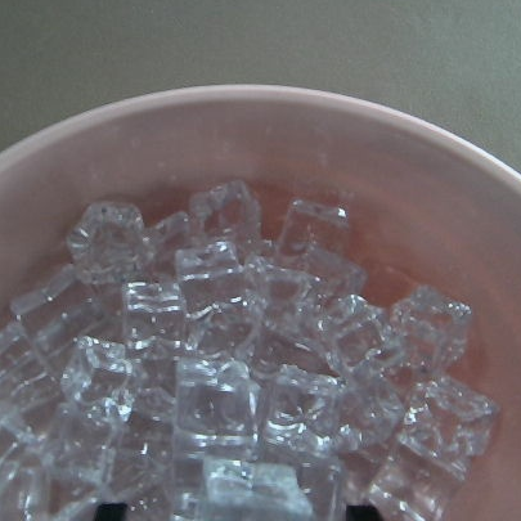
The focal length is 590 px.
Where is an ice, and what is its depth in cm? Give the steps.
Pixel: (108, 247)
Edge pixels: (97, 202), (117, 282)
Apparent size = √((117 − 97)² + (282 − 202)²) = 82 px
Real size ≈ 2.6 cm
Distance = focal length × real size ÷ apparent size = 590 × 2.6 ÷ 82 = 18.7 cm
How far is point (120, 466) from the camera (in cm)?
18.0
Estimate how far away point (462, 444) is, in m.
0.18
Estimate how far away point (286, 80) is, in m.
0.23
